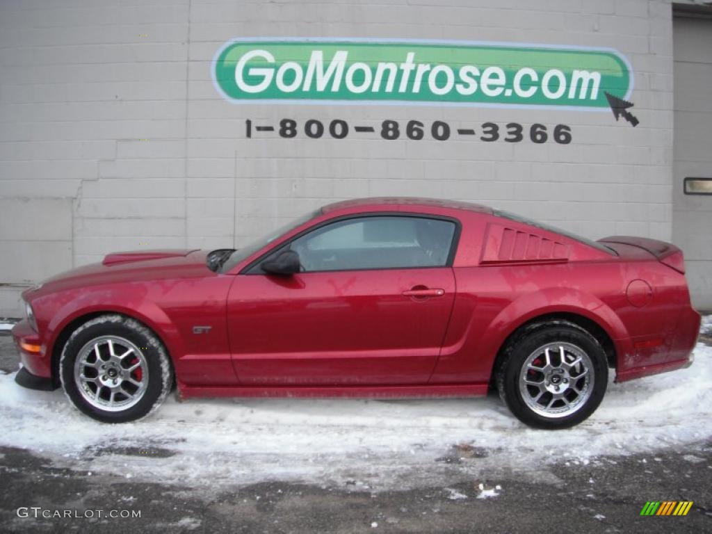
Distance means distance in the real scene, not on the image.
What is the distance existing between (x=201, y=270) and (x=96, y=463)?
4.24 feet

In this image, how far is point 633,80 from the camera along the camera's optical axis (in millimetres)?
6953

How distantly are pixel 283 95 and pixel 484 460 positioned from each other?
4884 mm

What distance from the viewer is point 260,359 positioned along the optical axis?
3543 millimetres

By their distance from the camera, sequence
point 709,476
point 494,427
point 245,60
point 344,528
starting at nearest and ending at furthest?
point 344,528 → point 709,476 → point 494,427 → point 245,60

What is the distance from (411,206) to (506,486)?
71.0 inches

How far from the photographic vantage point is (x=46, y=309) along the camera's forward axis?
3633 millimetres

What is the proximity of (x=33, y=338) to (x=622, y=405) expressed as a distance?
13.1 feet

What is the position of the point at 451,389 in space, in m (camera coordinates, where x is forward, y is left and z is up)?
(3.64, -0.61, -0.78)

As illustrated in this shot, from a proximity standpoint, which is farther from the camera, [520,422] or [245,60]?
[245,60]

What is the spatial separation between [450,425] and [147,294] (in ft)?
6.92

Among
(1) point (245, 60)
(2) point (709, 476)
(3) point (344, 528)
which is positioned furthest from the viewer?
(1) point (245, 60)

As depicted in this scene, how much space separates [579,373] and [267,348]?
77.1 inches

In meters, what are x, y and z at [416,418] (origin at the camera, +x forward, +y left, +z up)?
(3.77, -0.40, -1.01)

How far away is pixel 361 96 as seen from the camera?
6711 millimetres

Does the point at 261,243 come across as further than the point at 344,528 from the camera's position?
Yes

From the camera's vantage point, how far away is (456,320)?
3516mm

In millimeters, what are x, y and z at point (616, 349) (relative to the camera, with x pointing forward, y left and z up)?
(3613, -1650, -522)

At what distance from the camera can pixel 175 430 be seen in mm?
3623

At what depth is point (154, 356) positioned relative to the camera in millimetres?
3557

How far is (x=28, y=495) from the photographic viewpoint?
2.92 meters

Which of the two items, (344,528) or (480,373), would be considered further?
(480,373)

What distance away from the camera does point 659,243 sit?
4.21 meters
